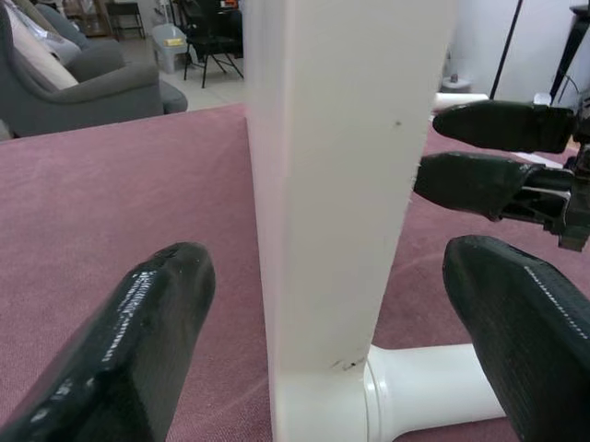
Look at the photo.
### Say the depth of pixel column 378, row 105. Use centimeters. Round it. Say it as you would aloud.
seven centimetres

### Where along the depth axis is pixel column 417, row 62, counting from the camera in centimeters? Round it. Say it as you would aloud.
seven centimetres

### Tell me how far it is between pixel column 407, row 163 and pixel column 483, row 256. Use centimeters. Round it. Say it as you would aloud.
three centimetres

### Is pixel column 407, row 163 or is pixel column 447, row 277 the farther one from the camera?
pixel column 447, row 277

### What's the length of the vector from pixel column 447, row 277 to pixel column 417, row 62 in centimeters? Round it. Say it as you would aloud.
six centimetres

